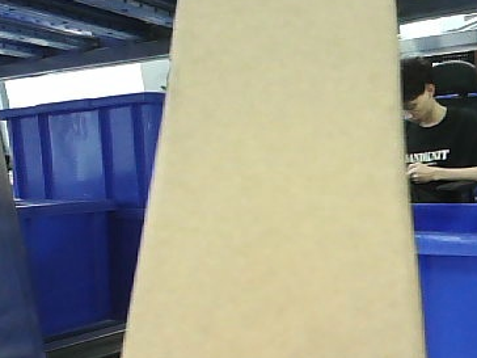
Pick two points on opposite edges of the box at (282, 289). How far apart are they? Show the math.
Physical size ~ 4.1 cm
Edges: (134, 289), (418, 289)
Apparent size = 418 - 134 = 284 px
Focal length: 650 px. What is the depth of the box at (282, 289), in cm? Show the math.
Depth = focal length * physical size / apparent size = 650 * 4.1 / 284 = 9.4 cm
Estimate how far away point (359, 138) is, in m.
0.098
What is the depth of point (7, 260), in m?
0.561
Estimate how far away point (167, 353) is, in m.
0.091
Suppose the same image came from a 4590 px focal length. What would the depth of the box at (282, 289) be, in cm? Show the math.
Depth = focal length * physical size / apparent size = 4590 * 4.1 / 284 = 66.3 cm
